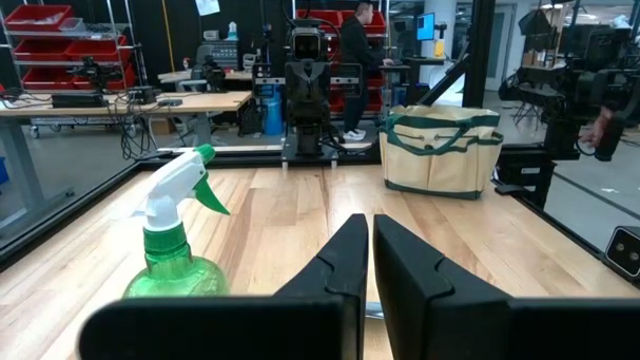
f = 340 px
wrist cam up-down from the gripper axis to the bottle at pixel column 179, row 275: down 108 millimeters
tool tip to the green nozzle cap at pixel column 207, row 152: 227 millimeters
the bottle at pixel column 179, row 275 left or right of hand: left
axial distance tip to the bottle at pixel column 179, row 275: 123 millimeters
